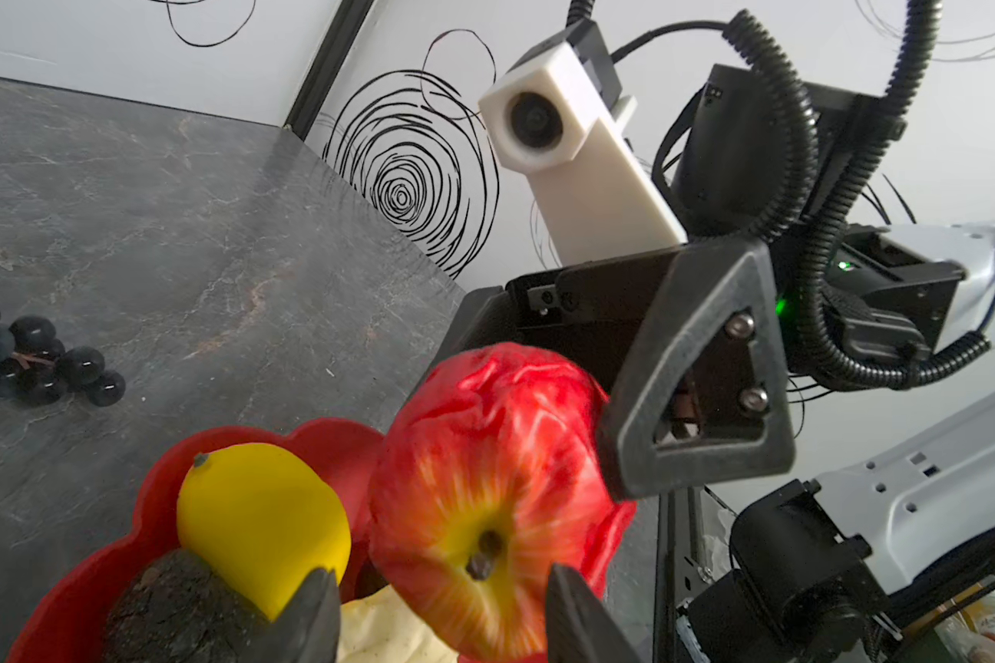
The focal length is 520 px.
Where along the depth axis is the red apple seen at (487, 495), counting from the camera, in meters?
Around 0.112 meters.

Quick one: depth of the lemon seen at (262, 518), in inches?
Looks like 8.2 inches.

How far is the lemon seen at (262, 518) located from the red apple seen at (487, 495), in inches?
Just about 5.3 inches.

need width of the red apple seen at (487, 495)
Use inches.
Around 2.7 inches, I'd say.

